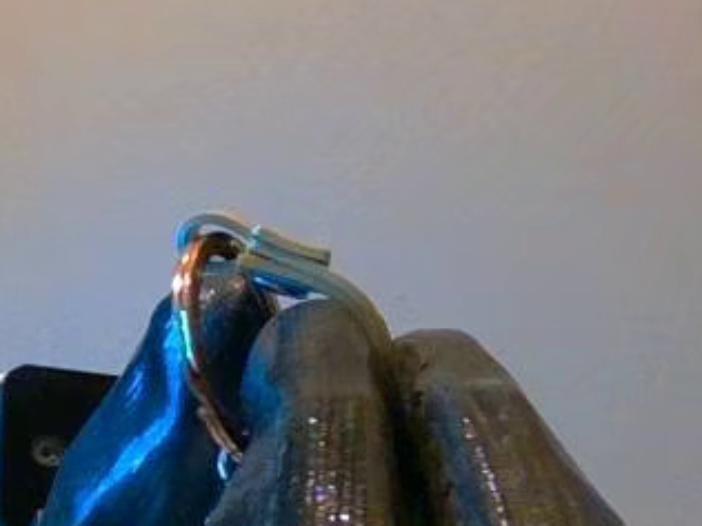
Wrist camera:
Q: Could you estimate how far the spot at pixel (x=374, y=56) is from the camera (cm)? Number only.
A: 53
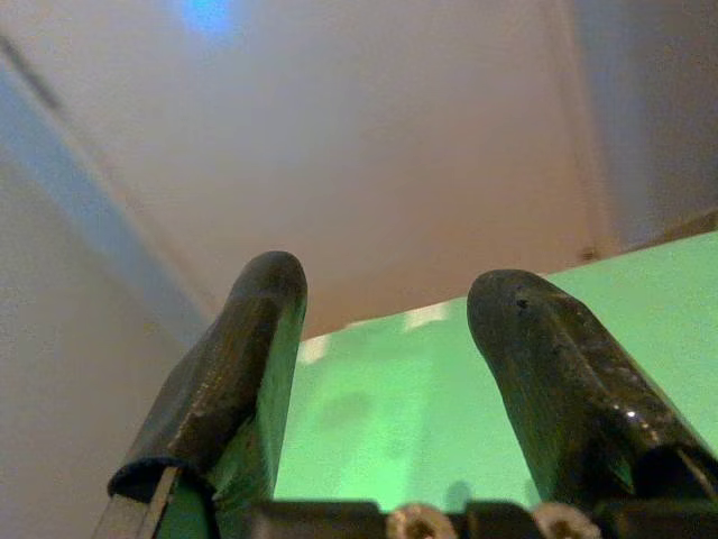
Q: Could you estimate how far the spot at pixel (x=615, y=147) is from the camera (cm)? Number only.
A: 84
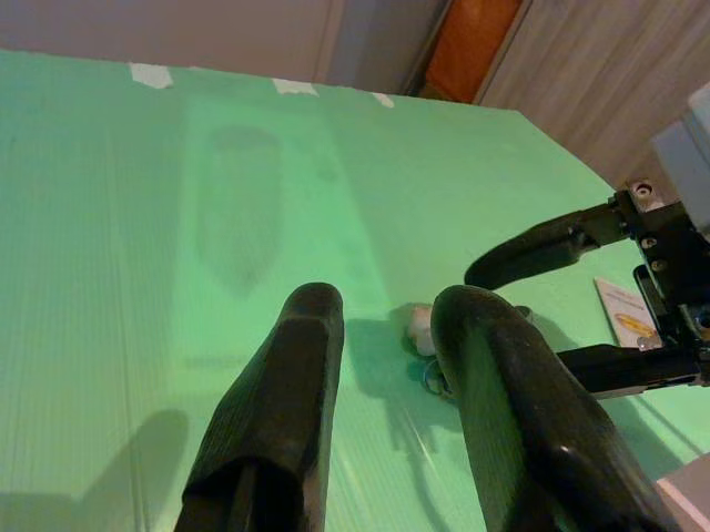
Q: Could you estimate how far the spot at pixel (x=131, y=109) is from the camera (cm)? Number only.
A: 36
